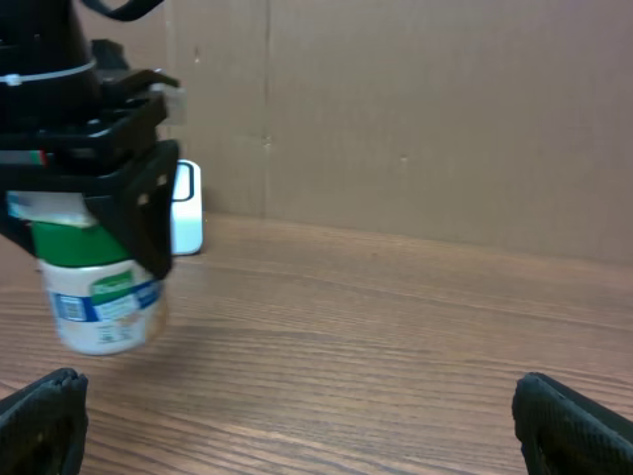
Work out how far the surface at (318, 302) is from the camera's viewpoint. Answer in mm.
It's roughly 462 mm from the lens.
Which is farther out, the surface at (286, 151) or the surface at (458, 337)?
The surface at (286, 151), I'd say.
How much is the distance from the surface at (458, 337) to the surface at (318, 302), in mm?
Best guess: 146 mm.
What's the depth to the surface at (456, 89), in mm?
541 mm or so.
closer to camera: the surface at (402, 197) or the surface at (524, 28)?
The surface at (524, 28) is the nearer one.
